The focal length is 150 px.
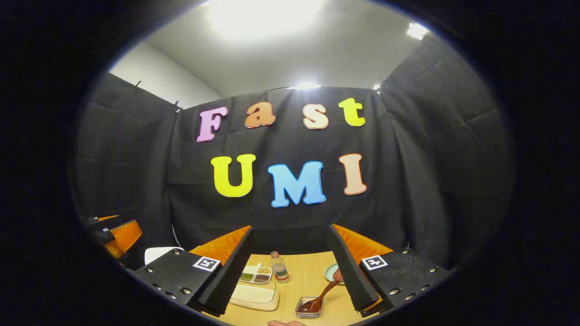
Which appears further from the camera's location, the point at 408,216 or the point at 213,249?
the point at 408,216

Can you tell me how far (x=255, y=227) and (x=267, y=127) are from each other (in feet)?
2.54

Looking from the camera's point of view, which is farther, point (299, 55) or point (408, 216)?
point (299, 55)

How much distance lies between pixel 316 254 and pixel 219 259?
31.27 inches

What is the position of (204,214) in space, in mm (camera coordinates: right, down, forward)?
(-621, 394, 838)

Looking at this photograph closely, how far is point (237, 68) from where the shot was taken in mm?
1688

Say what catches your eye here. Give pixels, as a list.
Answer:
- small dish (309, 308)
- wooden table (299, 280)
- brown spoon (322, 295)
- cream box (253, 295)
- cooker (159, 254)
- teal plate (330, 273)

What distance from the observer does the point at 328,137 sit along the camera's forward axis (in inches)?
37.74

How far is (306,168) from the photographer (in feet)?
2.99

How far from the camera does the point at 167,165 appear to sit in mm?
839

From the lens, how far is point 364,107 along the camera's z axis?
3.302ft

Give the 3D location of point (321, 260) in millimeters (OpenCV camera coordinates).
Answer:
(152, 564, 598)

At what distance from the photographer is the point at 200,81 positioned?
1.71 metres

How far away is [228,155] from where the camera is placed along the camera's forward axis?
939 mm

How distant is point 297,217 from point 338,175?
0.39 metres

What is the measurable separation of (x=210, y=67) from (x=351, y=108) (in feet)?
7.23

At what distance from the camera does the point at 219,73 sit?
1682 mm

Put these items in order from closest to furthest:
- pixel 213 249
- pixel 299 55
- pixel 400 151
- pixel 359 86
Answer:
pixel 213 249, pixel 400 151, pixel 299 55, pixel 359 86
